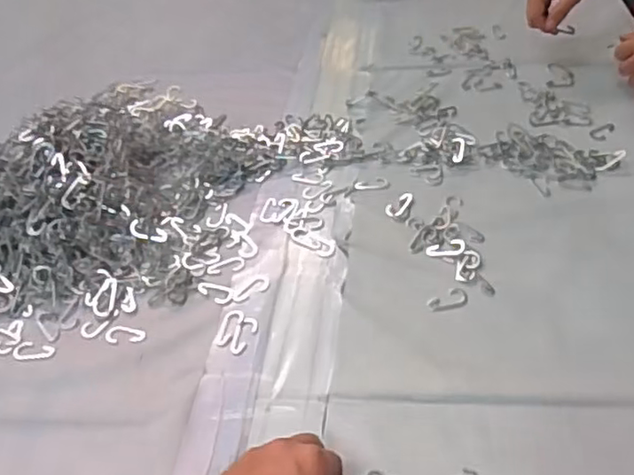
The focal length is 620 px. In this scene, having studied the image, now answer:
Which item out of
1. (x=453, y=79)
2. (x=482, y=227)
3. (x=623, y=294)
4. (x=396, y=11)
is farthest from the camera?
(x=396, y=11)

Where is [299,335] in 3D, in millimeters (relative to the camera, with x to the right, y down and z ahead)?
(-15, 86, 551)

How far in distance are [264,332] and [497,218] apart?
26.3 centimetres

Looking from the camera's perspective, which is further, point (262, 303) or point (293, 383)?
point (262, 303)

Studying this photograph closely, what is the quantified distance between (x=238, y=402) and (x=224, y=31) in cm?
68.5

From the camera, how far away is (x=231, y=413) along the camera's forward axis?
1.656ft

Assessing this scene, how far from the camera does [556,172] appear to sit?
65.4cm

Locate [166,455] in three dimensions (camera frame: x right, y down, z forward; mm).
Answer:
(-115, 167, 488)

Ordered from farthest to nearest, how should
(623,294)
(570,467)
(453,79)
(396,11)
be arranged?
(396,11), (453,79), (623,294), (570,467)

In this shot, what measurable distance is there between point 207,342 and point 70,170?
24.1 centimetres

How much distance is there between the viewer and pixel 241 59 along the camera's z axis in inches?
36.59

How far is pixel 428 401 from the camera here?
0.488m

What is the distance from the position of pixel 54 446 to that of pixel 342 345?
0.245m

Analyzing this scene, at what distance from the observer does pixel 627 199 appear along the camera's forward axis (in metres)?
0.619

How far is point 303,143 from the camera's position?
0.745 meters

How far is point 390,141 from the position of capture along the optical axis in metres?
0.732

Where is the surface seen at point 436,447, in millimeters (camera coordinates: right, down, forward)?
(90, 157, 462)

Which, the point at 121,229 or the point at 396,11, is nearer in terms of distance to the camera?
the point at 121,229

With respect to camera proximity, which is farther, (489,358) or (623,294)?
(623,294)

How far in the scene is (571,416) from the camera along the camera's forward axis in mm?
464

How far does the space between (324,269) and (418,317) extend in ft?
0.348

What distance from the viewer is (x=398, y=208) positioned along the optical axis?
648mm

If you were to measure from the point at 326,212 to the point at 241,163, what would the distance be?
0.420ft
